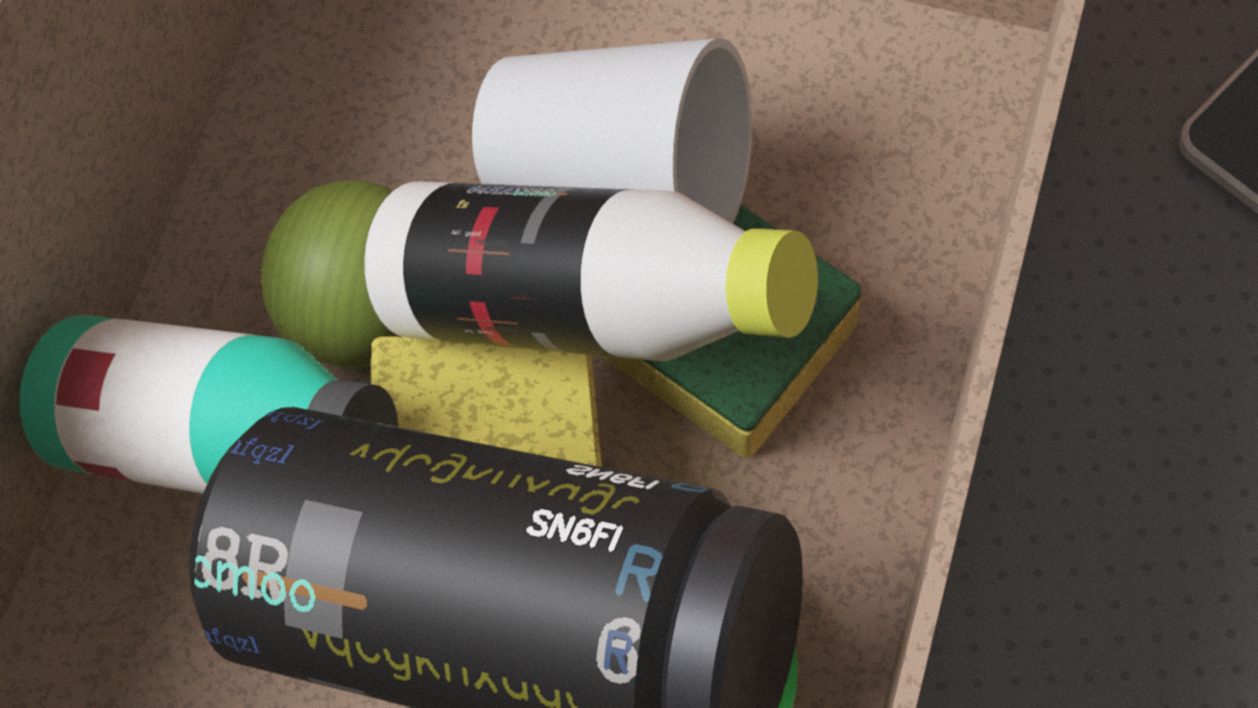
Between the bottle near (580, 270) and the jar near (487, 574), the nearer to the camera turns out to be the jar.
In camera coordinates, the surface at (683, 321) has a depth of 58 centimeters.
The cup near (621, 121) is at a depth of 64 centimeters.
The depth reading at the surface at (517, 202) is 61 centimeters.
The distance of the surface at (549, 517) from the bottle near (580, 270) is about 11 centimeters.
